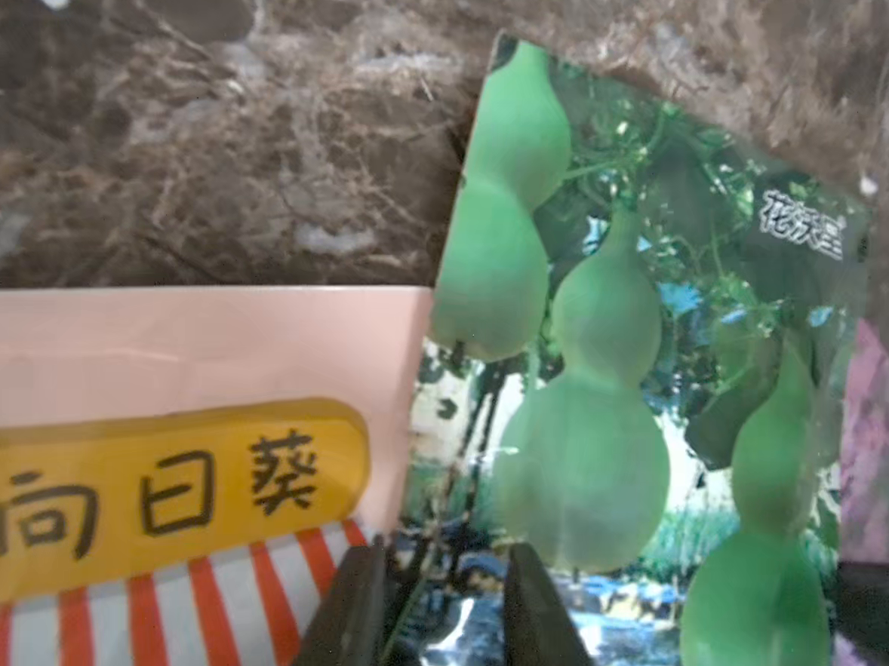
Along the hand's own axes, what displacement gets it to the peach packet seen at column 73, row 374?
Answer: 5.8 centimeters to the left, 4.0 centimeters up, 0.4 centimeters forward
